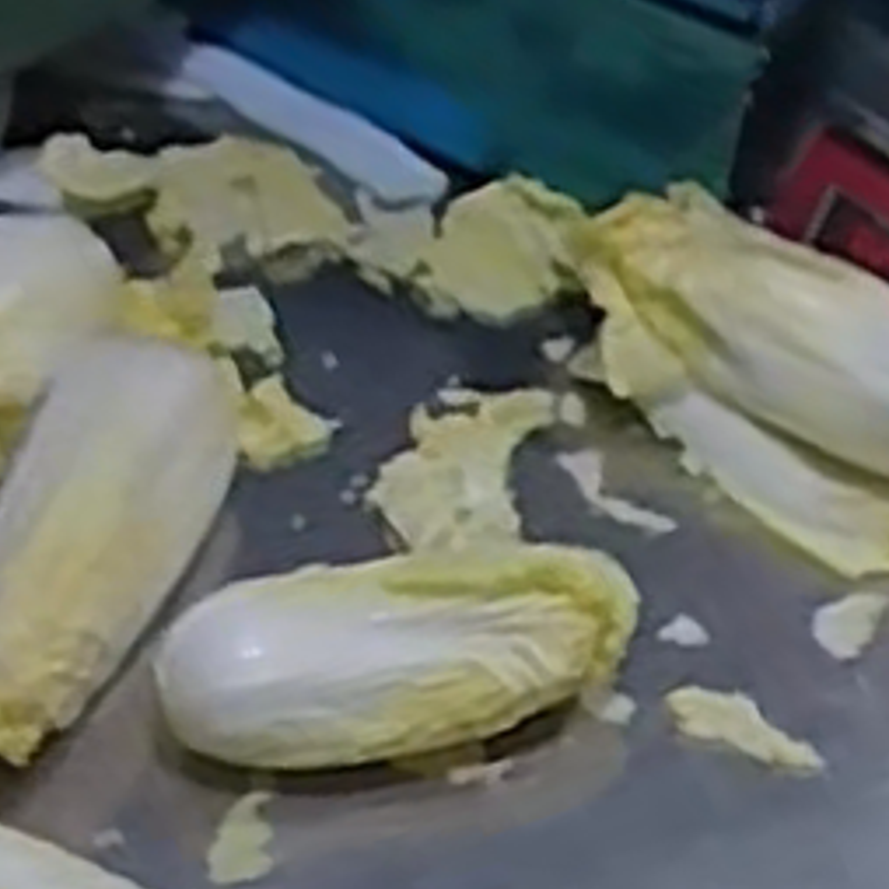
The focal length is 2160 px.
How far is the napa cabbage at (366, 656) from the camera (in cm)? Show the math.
Edges: (154, 686), (636, 625)
Physical size ≈ 20.5 cm
Size in pixels = √((636 - 154)² + (686 - 625)²) = 486 px
Depth = focal length × physical size / size in pixels = 2160 × 20.5 / 486 = 91.1 cm
